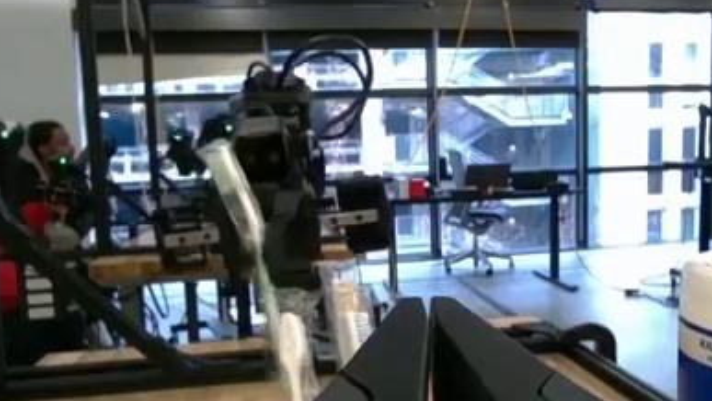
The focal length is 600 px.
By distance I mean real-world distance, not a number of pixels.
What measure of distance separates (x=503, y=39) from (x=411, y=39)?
741 millimetres

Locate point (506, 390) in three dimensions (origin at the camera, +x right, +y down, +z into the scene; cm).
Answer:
(1.8, 2.2, 6.9)

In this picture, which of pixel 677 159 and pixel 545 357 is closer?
pixel 545 357

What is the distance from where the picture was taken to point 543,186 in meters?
4.41

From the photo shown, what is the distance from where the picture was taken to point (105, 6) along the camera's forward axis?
3.79 m

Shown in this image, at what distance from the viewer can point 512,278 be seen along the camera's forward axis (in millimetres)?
4345

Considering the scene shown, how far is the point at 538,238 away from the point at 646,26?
6.422 feet

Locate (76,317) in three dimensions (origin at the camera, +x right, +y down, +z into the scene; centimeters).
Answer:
(-82.3, 34.5, 179.0)

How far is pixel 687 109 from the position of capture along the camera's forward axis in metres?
4.89

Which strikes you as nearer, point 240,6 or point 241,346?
point 241,346

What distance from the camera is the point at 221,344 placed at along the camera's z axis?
2.868 ft

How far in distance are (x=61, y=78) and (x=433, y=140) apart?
8.533 ft

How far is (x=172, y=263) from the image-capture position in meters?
0.49

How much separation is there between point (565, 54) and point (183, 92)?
9.800 ft

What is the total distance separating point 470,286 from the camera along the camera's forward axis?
423.0 centimetres

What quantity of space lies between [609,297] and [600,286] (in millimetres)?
257

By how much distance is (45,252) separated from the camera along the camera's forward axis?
2.347ft

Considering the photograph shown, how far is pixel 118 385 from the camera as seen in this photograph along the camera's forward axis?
0.73m

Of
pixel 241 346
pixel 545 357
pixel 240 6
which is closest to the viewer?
pixel 545 357

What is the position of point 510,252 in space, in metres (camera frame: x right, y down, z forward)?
(1.198, 0.406, 4.614)

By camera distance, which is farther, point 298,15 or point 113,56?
point 298,15

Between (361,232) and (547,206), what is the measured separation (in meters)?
4.39

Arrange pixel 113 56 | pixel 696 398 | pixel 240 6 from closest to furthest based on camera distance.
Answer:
pixel 696 398, pixel 113 56, pixel 240 6
